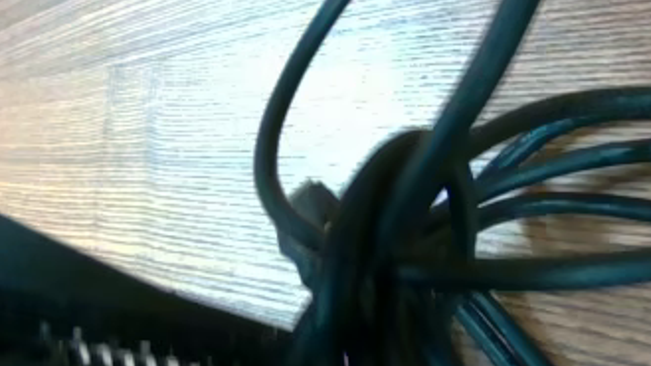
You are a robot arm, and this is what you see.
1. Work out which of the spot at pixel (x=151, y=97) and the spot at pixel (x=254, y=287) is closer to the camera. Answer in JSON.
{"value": "spot at pixel (x=254, y=287)"}
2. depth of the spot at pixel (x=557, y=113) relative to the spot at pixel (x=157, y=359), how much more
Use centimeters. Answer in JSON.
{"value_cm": 4.8}
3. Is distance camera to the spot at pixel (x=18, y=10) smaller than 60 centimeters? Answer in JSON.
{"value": true}
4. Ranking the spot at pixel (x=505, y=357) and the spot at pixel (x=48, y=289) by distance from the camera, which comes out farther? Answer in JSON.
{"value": "spot at pixel (x=505, y=357)"}
